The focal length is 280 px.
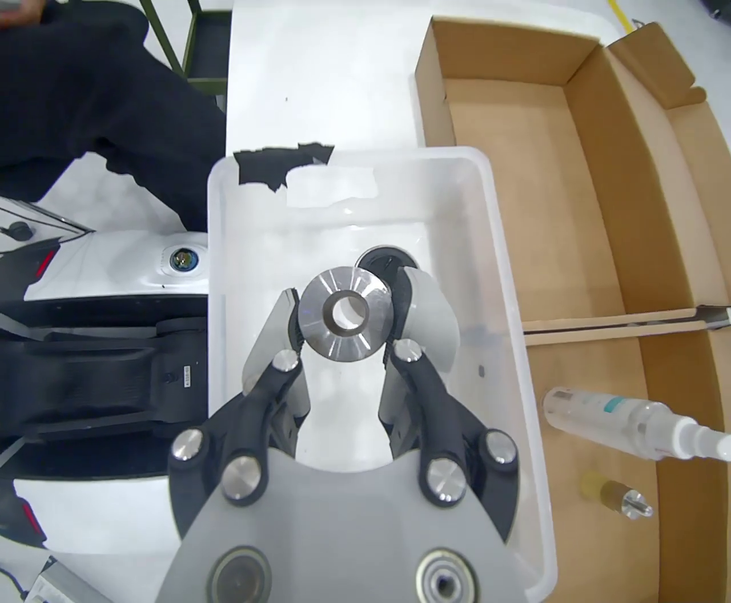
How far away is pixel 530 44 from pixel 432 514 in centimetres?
43.6

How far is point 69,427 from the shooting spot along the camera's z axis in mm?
446

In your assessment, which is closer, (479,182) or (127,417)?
(479,182)

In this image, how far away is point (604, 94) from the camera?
0.282 m

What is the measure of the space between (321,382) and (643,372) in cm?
33.8

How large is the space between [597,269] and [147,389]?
74.1 cm

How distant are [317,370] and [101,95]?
0.393 metres

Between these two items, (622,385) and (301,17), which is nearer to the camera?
(622,385)

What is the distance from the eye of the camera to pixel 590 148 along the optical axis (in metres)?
0.305

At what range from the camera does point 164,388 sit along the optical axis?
51.8cm

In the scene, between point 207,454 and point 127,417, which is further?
point 127,417

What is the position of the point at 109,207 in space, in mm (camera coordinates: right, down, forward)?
(-792, -264, 839)

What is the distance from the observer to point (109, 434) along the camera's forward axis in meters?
0.522

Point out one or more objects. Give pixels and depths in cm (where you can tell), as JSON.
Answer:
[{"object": "small metal fitting", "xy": [619, 498], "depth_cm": 20.0}, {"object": "clear plastic bin", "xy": [517, 365]}, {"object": "steel ring", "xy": [348, 342]}, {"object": "clear spray bottle", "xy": [622, 419]}, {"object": "cardboard box", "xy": [594, 365], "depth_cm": 26.3}]

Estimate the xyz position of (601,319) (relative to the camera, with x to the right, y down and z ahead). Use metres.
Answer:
(0.194, 0.024, 0.204)

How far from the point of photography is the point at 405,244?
28.0cm

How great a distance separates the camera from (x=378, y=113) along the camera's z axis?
1.024ft

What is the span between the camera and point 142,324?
59.6cm
